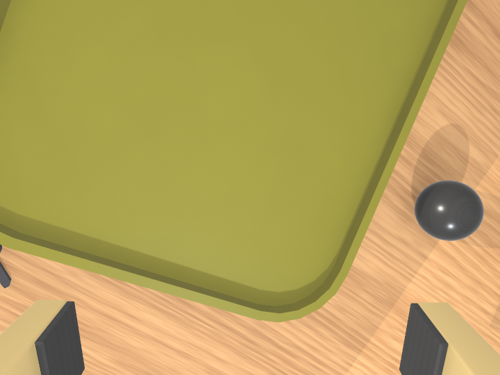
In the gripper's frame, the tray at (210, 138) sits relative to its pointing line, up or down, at 30 millimeters up.
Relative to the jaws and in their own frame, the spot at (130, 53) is 67 millimeters to the left, 81 millimeters up and 144 millimeters forward.
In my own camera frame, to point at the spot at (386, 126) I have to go up.
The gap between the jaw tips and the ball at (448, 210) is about 190 millimeters.
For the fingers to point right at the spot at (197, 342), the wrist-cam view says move down.
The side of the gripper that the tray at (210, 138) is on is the left.
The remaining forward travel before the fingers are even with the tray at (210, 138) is 146 millimeters.
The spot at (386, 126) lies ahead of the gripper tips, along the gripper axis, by 171 millimeters.
